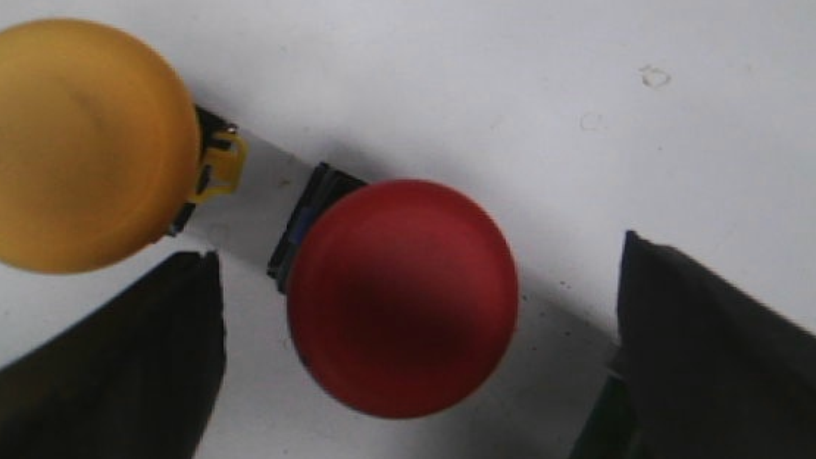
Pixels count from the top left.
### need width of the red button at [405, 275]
It's about 3.8cm across.

